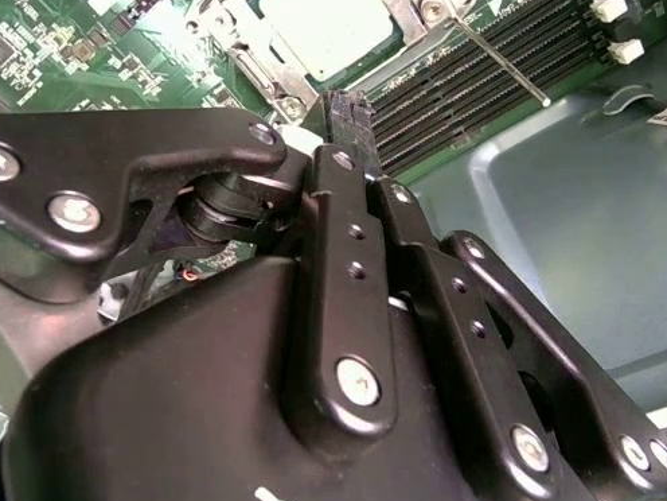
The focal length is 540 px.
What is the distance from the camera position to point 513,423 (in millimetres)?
78

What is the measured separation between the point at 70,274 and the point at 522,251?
167 mm

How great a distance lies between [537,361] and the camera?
11.1 centimetres

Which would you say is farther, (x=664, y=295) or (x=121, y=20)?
(x=121, y=20)

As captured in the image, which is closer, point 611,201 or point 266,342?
point 266,342

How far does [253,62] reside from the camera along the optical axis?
0.21 metres

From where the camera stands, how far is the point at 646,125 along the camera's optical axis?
20.4 centimetres

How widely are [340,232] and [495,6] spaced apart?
0.518 ft

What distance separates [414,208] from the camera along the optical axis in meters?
0.13

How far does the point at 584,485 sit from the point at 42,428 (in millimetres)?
79

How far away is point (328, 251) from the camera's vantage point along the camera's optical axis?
3.59 inches

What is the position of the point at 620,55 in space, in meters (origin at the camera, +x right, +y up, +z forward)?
(0.110, 0.075, 0.207)

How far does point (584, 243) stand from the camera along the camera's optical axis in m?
0.19

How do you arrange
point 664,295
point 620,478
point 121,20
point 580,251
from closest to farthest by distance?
point 620,478, point 664,295, point 580,251, point 121,20

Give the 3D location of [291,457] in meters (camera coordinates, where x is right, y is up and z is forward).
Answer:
(-0.005, -0.025, 0.064)

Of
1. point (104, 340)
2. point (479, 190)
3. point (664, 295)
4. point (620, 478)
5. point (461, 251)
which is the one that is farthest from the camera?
point (479, 190)

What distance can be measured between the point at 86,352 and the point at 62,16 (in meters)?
0.20

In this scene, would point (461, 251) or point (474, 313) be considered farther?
point (461, 251)

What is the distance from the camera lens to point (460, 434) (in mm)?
79

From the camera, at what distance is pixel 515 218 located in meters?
0.21

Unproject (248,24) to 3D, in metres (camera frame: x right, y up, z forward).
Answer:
(-0.033, 0.089, 0.204)

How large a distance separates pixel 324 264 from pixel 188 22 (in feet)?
0.54
